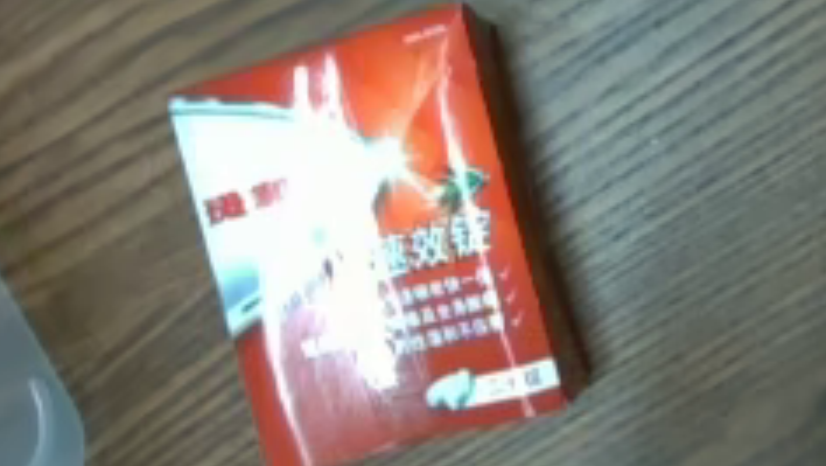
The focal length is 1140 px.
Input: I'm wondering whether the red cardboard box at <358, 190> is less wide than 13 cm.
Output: Yes.
